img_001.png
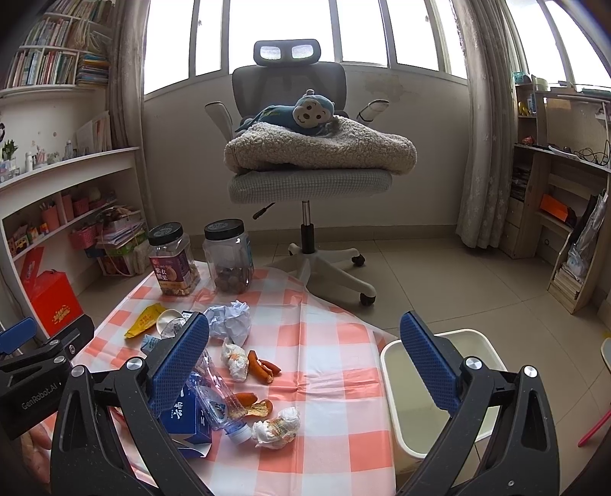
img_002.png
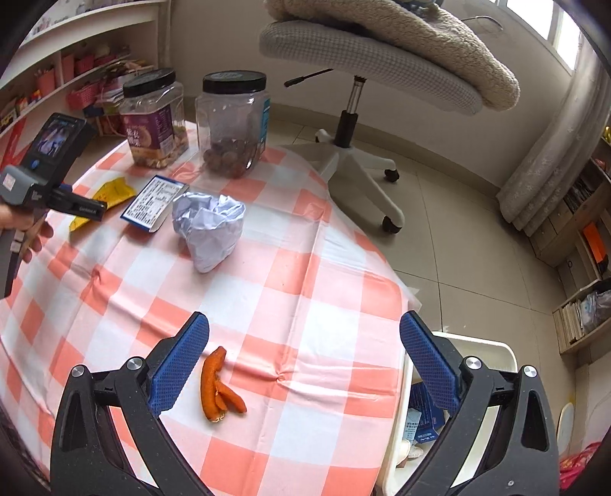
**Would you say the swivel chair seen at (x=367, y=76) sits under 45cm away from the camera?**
yes

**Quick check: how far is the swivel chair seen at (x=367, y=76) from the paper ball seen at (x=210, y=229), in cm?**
Around 35.6cm.

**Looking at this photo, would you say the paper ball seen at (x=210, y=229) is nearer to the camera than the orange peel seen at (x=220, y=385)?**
no

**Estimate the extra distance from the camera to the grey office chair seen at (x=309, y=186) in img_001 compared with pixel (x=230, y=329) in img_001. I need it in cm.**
The grey office chair seen at (x=309, y=186) in img_001 is 20.0cm farther back.

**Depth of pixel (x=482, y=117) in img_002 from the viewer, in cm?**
Roughly 79.4cm.

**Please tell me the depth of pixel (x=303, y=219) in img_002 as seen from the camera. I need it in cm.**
About 31.3cm from the camera.

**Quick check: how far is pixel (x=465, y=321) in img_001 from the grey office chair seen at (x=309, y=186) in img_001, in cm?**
That's roughly 75.0cm.

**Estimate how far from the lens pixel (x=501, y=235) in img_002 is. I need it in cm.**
Looks like 87.9cm.

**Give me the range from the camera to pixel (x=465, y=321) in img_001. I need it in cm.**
Estimated at 71.3cm.

